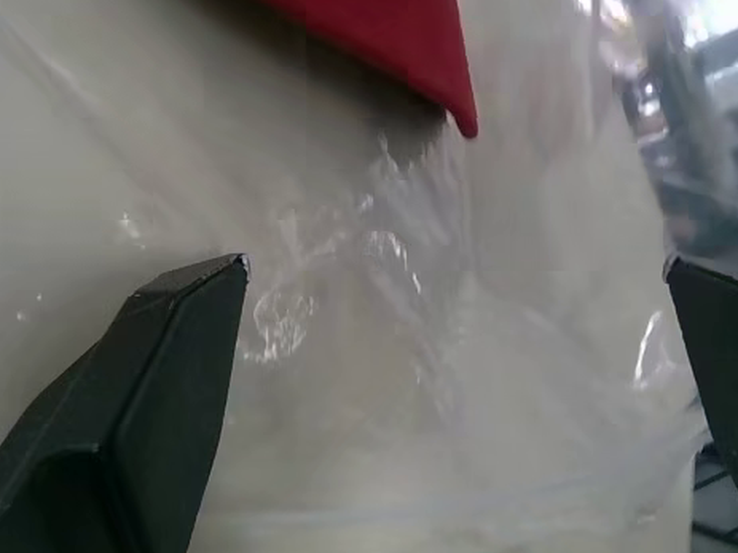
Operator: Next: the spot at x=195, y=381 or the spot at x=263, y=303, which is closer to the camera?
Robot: the spot at x=195, y=381
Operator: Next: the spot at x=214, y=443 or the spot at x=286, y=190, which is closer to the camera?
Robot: the spot at x=214, y=443
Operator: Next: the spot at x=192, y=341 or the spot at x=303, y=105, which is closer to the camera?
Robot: the spot at x=192, y=341
